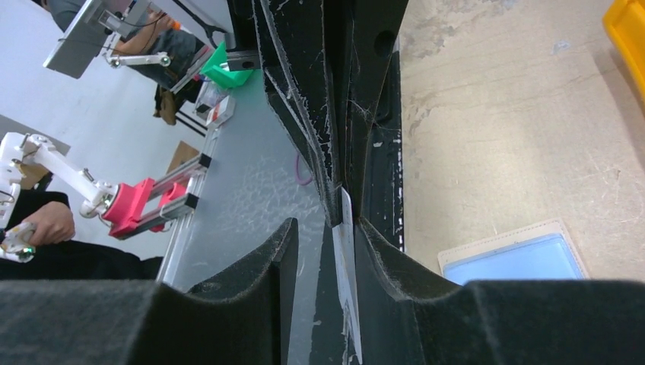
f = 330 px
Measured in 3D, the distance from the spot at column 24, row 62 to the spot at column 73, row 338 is 287 cm.
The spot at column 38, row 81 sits 208 cm from the camera.
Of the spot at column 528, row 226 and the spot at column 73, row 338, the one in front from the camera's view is the spot at column 73, row 338.
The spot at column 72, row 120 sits 216 cm from the camera.
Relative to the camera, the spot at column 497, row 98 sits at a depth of 35 cm.
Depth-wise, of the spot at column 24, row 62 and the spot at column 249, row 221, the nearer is the spot at column 249, row 221.
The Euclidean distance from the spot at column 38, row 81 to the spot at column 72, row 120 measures 29 cm.
